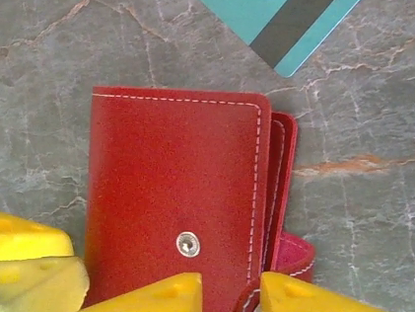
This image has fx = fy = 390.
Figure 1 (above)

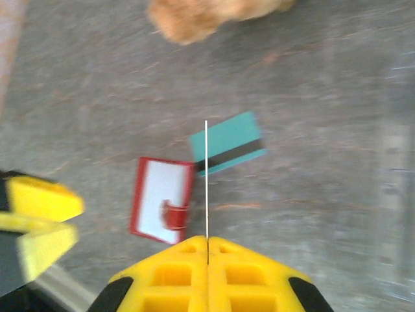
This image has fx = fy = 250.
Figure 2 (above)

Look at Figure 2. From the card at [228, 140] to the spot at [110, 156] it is 0.190 metres.
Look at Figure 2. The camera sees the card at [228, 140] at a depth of 0.301 metres.
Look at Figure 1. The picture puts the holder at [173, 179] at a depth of 0.133 metres.
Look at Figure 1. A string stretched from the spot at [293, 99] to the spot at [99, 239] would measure 0.091 metres.
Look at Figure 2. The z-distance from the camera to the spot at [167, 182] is 0.318 metres.
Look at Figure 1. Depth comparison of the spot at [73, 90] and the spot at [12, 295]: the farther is the spot at [73, 90].
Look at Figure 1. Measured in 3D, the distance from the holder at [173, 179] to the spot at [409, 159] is 0.077 metres.
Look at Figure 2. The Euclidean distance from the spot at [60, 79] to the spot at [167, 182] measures 0.305 metres.
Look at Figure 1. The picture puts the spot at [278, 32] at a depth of 0.131 metres.
